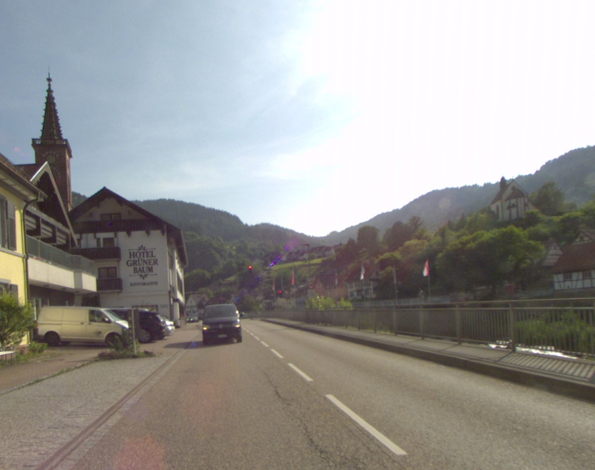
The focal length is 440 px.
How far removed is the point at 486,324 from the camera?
1204 cm

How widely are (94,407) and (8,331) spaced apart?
7.31 meters

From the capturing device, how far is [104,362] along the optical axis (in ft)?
45.9

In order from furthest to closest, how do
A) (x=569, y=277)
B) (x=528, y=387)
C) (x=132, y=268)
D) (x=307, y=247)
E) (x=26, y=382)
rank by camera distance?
(x=569, y=277) → (x=132, y=268) → (x=307, y=247) → (x=26, y=382) → (x=528, y=387)

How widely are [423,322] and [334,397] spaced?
8186 mm

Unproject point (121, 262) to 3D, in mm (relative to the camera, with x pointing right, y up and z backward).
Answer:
(-16453, -2386, -39270)

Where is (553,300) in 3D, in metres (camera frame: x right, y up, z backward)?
(38.25, -10.63, -74.96)

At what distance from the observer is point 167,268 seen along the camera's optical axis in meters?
40.1

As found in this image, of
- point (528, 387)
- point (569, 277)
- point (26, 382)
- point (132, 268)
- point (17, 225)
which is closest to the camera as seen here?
point (528, 387)

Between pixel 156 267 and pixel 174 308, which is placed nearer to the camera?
pixel 156 267

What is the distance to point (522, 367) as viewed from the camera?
10.0 metres

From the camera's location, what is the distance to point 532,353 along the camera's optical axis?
10.5 metres

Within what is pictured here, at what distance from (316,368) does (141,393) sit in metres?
5.33

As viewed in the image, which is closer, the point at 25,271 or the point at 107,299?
the point at 25,271

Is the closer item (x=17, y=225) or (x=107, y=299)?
(x=17, y=225)

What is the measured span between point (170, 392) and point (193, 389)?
503mm

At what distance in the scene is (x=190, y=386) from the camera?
370 inches

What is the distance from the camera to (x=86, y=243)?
1530 inches

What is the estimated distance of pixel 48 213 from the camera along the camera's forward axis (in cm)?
2800

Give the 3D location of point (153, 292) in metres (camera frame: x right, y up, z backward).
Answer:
(-13.49, -5.23, -39.35)

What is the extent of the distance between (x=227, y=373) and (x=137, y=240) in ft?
105

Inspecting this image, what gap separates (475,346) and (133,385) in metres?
9.14

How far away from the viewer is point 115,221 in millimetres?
39697
